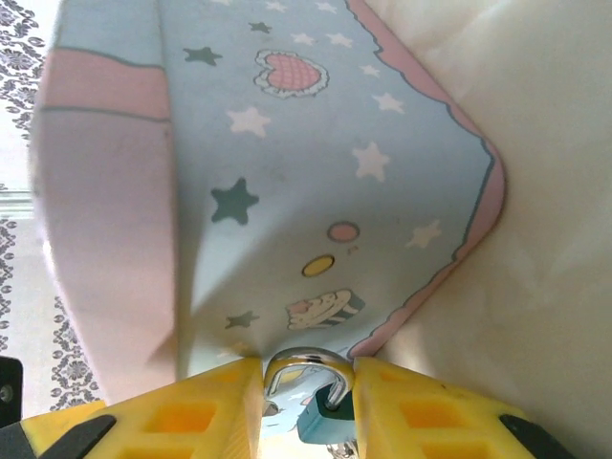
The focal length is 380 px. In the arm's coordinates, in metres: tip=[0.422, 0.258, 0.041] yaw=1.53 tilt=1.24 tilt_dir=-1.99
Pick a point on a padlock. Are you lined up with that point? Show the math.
Padlock: at (320, 411)
Going straight down, the gripper lands at: (308, 375)
Offset right in the picture: about -0.012 m (measured parallel to the ground, though from here the point appears right of the landing spot)
Offset up in the picture: about -0.019 m
Picture right, in the arm's axes = (cos(yaw), sin(yaw)) = (cos(1.53), sin(1.53)) = (0.041, 0.999)
Picture up, in the arm's axes = (-sin(yaw), cos(yaw)) = (-0.999, 0.041)
Move = offset right * picture right + offset up * picture up = -0.012 * (0.041, 0.999) + (-0.019) * (-0.999, 0.041) = (0.018, -0.013) m
Target = tip + move = (0.422, 0.258) + (0.018, -0.013) = (0.440, 0.245) m
Length of the move = sqrt(0.018^2 + (-0.013)^2) = 0.022 m
Lined up (within 0.02 m)? 0.022 >= 0.02, so no
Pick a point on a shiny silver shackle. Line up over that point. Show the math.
Shiny silver shackle: at (288, 365)
Going straight down, the gripper lands at: (308, 375)
Offset right in the picture: about 0.001 m
Offset up in the picture: about 0.003 m
Picture right, in the arm's axes = (cos(yaw), sin(yaw)) = (cos(1.53), sin(1.53)) = (0.041, 0.999)
Picture up, in the arm's axes = (-sin(yaw), cos(yaw)) = (-0.999, 0.041)
Move = offset right * picture right + offset up * picture up = 0.001 * (0.041, 0.999) + 0.003 * (-0.999, 0.041) = (-0.003, 0.001) m
Target = tip + move = (0.422, 0.258) + (-0.003, 0.001) = (0.419, 0.259) m
Length of the move = sqrt((-0.003)^2 + 0.001^2) = 0.003 m
Lined up to begin with (within 0.02 m)? 0.003 < 0.02, so yes
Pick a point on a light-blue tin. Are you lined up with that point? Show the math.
Light-blue tin: at (288, 153)
Going straight down, the gripper lands at: (308, 375)
Offset right in the picture: about 0.024 m (measured parallel to the ground, though from here the point appears left of the landing spot)
Offset up in the picture: about 0.051 m
Picture right, in the arm's axes = (cos(yaw), sin(yaw)) = (cos(1.53), sin(1.53)) = (0.041, 0.999)
Picture up, in the arm's axes = (-sin(yaw), cos(yaw)) = (-0.999, 0.041)
Move = offset right * picture right + offset up * picture up = 0.024 * (0.041, 0.999) + 0.051 * (-0.999, 0.041) = (-0.050, 0.026) m
Target = tip + move = (0.422, 0.258) + (-0.050, 0.026) = (0.372, 0.284) m
Length of the move = sqrt((-0.050)^2 + 0.026^2) = 0.056 m
Lined up (within 0.02 m)? 0.056 >= 0.02, so no
